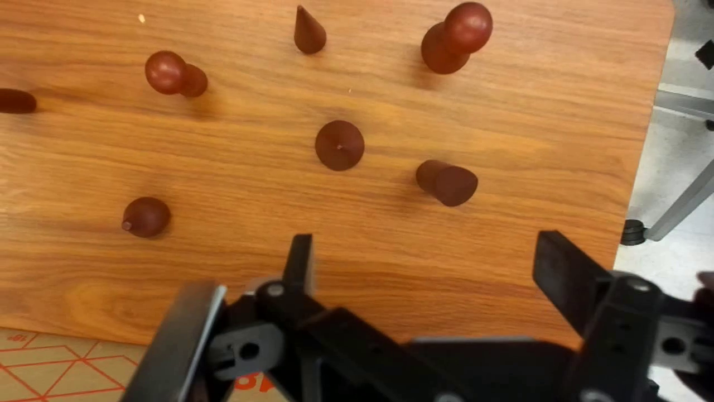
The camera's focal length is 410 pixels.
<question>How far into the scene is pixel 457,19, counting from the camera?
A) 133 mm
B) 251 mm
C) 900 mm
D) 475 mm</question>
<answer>B) 251 mm</answer>
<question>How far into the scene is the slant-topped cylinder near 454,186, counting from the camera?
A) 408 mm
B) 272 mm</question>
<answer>B) 272 mm</answer>
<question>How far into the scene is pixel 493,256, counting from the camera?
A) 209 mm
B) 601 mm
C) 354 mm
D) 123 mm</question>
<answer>C) 354 mm</answer>
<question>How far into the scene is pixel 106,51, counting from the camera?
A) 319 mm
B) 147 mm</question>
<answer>A) 319 mm</answer>
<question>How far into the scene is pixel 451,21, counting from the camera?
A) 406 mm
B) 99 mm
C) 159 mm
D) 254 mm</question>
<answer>D) 254 mm</answer>
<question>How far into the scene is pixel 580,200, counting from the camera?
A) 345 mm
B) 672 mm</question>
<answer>A) 345 mm</answer>
